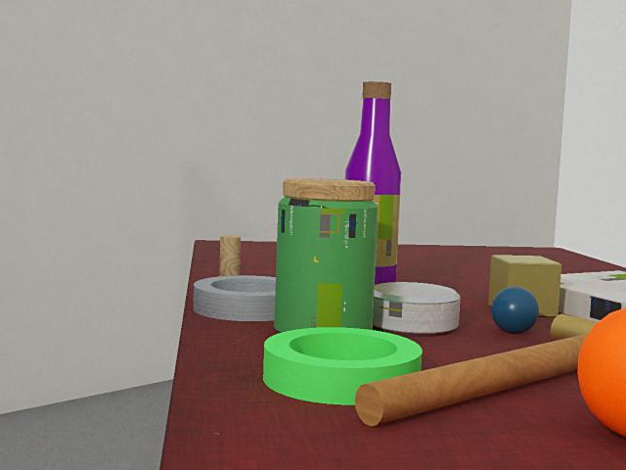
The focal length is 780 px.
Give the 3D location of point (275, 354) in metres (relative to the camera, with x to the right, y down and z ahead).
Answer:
(-0.025, 0.079, 0.519)

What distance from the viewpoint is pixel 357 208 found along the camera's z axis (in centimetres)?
63.2

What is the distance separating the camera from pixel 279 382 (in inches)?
20.28

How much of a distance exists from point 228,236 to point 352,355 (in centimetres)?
28.2

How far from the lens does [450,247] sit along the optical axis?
1327 mm

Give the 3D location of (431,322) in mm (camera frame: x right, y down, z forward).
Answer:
(104, 76, 678)

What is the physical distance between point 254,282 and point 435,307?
0.701ft

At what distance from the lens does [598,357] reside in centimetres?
43.4

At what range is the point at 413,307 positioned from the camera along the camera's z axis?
2.214ft

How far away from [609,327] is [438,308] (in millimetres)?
247

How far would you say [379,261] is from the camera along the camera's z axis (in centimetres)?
81.2

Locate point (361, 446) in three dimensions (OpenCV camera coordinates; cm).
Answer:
(2.7, 11.6, 42.8)

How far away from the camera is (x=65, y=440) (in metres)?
2.737

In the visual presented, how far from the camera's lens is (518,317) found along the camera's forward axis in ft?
2.243

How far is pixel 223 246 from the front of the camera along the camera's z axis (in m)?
0.821
